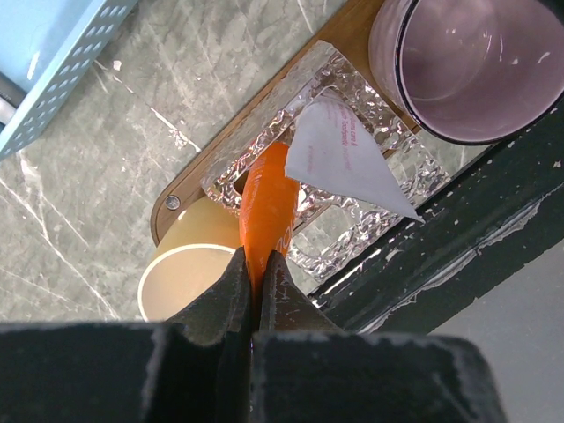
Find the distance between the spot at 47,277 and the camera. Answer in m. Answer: 0.362 meters
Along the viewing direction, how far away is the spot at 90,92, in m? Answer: 0.289 meters
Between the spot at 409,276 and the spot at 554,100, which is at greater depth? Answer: the spot at 409,276
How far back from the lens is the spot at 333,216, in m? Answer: 0.220 meters
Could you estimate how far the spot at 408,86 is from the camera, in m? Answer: 0.254 meters
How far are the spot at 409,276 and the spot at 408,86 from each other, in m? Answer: 0.188 meters
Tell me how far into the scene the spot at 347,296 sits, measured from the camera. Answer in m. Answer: 0.377 meters
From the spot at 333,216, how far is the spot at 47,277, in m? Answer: 0.299 meters
